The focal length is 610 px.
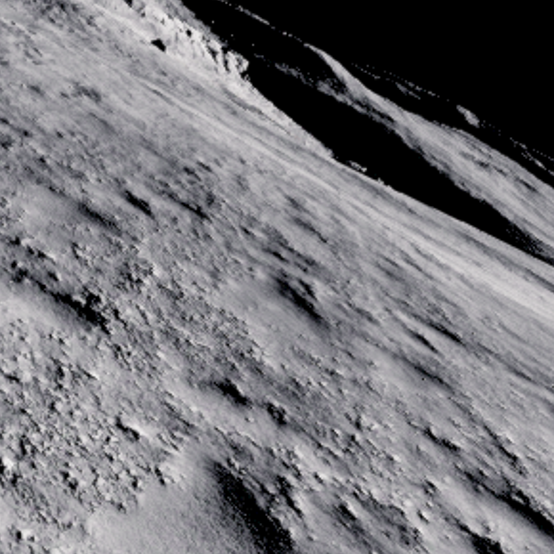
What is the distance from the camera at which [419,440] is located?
5428 millimetres

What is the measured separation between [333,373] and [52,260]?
9.06 ft

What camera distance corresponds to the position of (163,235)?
730cm

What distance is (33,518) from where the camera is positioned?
9.40ft

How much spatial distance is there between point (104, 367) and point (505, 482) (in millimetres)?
3677

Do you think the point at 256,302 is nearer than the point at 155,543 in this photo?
No

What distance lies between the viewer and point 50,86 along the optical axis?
11849 mm

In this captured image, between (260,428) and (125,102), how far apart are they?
1153 centimetres

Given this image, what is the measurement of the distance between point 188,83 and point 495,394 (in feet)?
193

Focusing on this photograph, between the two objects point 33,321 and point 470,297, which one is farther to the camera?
point 470,297

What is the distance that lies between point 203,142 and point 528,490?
11241mm

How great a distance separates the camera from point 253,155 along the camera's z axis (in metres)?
17.6

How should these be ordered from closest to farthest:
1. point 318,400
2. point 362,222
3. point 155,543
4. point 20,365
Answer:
point 155,543 → point 20,365 → point 318,400 → point 362,222

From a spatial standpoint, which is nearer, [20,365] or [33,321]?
[20,365]

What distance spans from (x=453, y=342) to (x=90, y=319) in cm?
565

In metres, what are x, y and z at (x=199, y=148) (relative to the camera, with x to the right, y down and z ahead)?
(-1.64, -2.79, 13.55)

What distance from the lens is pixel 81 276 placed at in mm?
5440

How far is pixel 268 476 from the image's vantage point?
3.97 meters

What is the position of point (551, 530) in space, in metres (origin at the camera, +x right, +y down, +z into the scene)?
(2.33, 2.15, 4.98)

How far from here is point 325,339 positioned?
6643mm

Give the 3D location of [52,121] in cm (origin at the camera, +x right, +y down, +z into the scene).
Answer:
(-339, -236, 965)

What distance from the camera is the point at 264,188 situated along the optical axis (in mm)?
12980

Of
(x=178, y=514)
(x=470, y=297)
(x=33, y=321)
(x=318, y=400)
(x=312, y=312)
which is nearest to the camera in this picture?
(x=178, y=514)
